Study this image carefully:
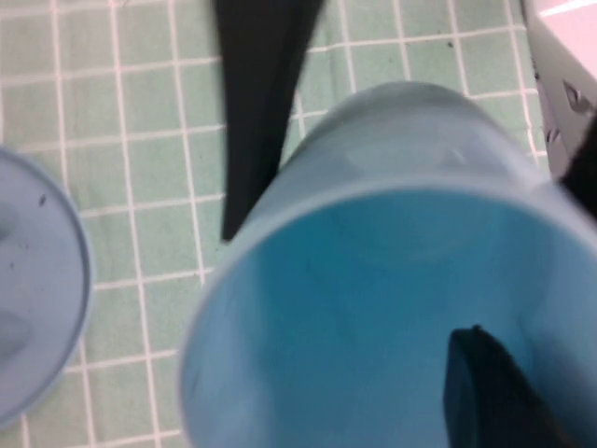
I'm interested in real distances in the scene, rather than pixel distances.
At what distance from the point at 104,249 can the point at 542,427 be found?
1.064 ft

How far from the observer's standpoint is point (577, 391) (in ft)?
0.328

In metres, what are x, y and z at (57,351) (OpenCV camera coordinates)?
(-0.148, 0.074, 0.348)

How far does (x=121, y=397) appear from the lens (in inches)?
13.65

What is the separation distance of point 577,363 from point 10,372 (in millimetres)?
336

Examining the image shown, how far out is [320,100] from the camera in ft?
1.270

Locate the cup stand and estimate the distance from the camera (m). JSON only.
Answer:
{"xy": [37, 308], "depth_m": 0.352}

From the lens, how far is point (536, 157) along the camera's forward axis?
389 millimetres

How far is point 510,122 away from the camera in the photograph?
0.392 m

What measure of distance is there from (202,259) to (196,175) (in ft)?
0.183

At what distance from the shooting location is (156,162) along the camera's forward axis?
1.224ft

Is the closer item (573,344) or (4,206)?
(573,344)

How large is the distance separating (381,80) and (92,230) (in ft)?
0.708

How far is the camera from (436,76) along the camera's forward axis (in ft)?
1.296

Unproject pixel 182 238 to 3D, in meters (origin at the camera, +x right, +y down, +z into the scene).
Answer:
(-0.076, 0.006, 0.365)

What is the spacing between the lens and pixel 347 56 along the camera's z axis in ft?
1.292
